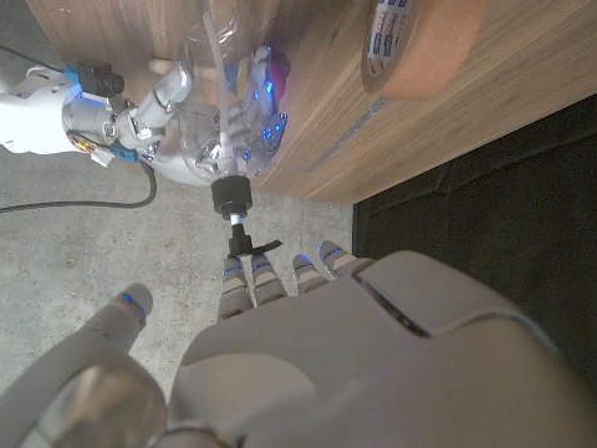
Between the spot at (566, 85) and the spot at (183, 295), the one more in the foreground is the spot at (566, 85).
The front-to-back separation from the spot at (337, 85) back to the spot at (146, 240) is 0.370 meters.
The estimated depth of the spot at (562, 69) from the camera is 0.398 meters.
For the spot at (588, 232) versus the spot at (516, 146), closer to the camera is the spot at (588, 232).
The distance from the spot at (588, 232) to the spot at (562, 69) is 0.201 meters.
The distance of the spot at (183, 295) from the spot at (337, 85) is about 0.670 meters.
